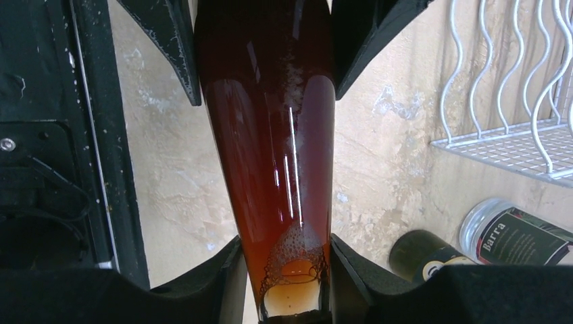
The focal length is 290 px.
Question: depth of pixel 178,147
Answer: 26 centimetres

Question: What is the depth value of pixel 194,217?
Answer: 28 centimetres

Question: Ranking pixel 302,286 and pixel 506,41 by distance from the camera, which comes out farther?
Answer: pixel 506,41

